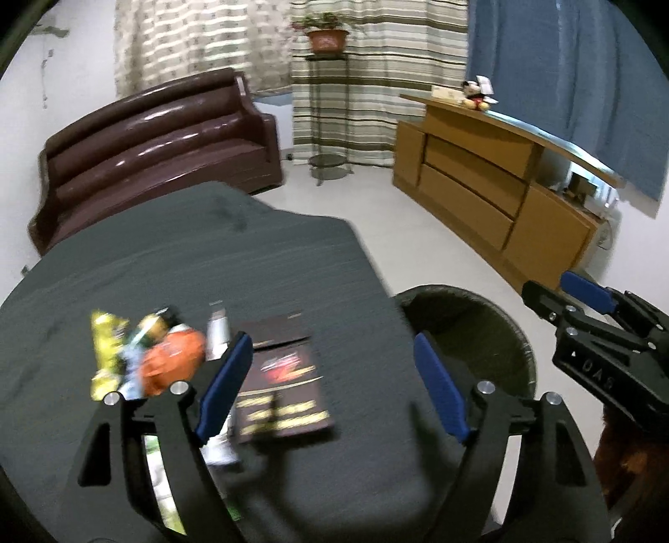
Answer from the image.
depth from camera for the point at <440, 251>
(in cm) Leave out the unit.
Answer: 118.0
Out of the point at <253, 261> and the point at <289, 110>, which one is the farther away?
Answer: point at <289, 110>
Say the depth of the point at <463, 267>. (in cm) Leave out the unit.
Answer: 109.3
So is the point at <404, 376> further from the camera than 8 cm, would you say? (Y/N)
Answer: Y
Please tell me the depth of the point at <488, 77> as seen from the camera. (in cm) Leave out the unit.
Answer: 100.8
Compute the norm of the vector from the point at <488, 77> to the point at <310, 162>. (in cm) Leave out the unit.
Answer: 137.5
What's the camera depth reading for the point at <310, 162> in cm? Leave out the unit.
Answer: 174.9
